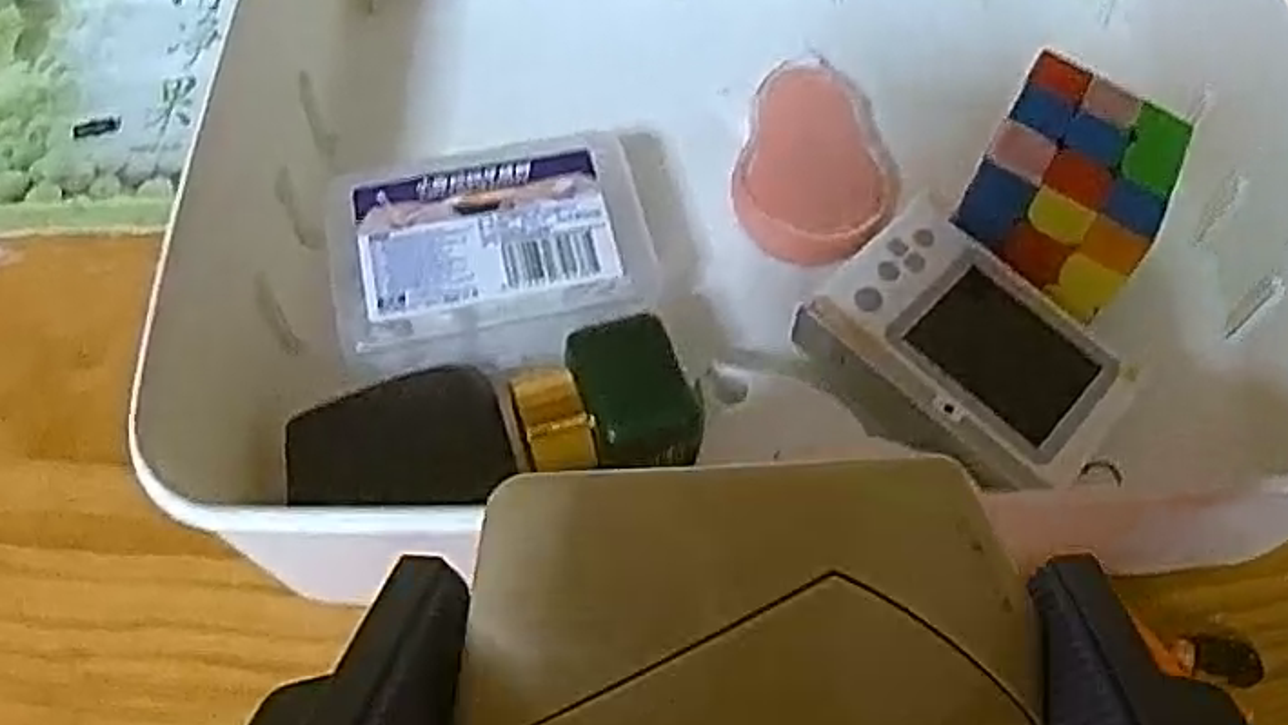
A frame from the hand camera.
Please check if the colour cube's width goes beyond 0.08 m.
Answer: No.
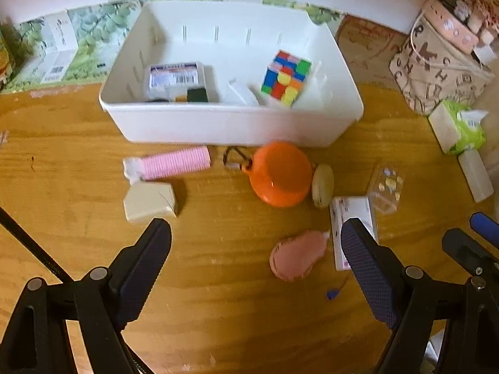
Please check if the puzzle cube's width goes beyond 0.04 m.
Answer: Yes.
